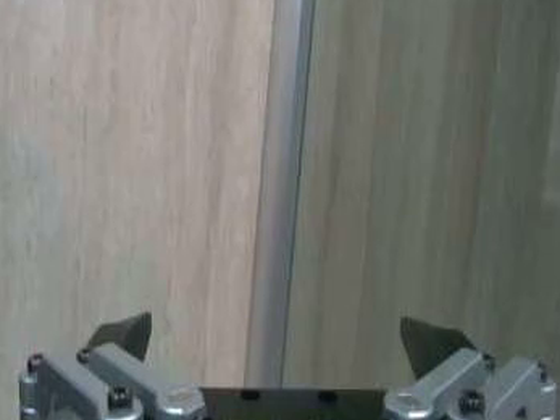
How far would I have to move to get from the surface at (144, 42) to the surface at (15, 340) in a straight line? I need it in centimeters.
25cm
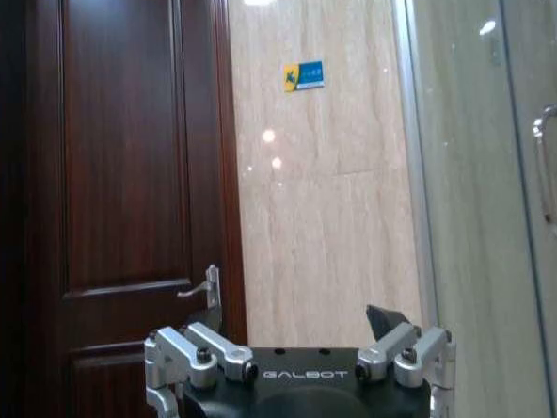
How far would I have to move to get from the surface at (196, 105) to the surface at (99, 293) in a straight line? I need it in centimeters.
58cm
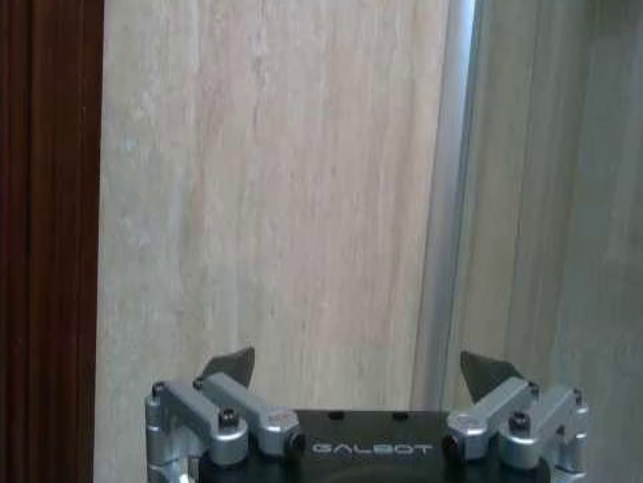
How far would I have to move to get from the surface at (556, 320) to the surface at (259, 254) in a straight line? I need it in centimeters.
42cm
